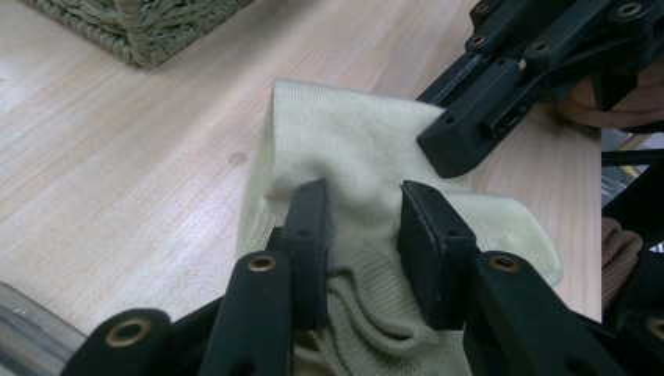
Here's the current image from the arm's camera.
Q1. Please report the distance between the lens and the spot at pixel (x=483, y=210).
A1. Roughly 10.1 centimeters

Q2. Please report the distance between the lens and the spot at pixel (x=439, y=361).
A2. Roughly 8.5 centimeters

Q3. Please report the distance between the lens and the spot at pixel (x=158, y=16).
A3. Roughly 12.3 centimeters

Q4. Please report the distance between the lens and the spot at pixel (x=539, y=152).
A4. Roughly 17.1 centimeters

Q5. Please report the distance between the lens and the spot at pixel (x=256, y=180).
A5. Roughly 11.4 centimeters

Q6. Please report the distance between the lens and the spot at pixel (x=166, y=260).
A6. Roughly 10.1 centimeters

